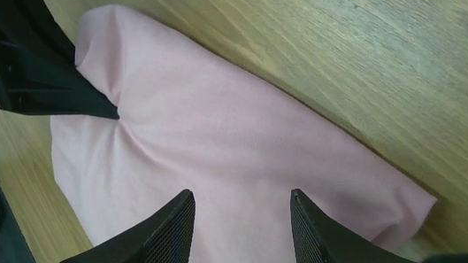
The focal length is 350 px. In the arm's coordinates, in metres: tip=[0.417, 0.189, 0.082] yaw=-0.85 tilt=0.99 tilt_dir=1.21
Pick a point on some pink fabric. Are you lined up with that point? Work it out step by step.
Pink fabric: at (203, 127)
Where the gripper would land if it went straight down: (303, 182)
Error right in the picture ≈ -0.070 m
Error up in the picture ≈ 0.032 m
Picture right, in the arm's axes = (cos(yaw), sin(yaw)) = (cos(-0.85), sin(-0.85)) = (0.660, -0.751)
Picture up, in the arm's axes = (-sin(yaw), cos(yaw)) = (0.751, 0.660)
Move = error right × picture right + error up × picture up = -0.070 × (0.660, -0.751) + 0.032 × (0.751, 0.660) = (-0.022, 0.074) m
Target = tip + move = (0.417, 0.189) + (-0.022, 0.074) = (0.395, 0.263) m
Length of the move = √((-0.022)² + 0.074²) = 0.077 m
Lined up (within 0.02 m)? 0.077 ≥ 0.02, so no
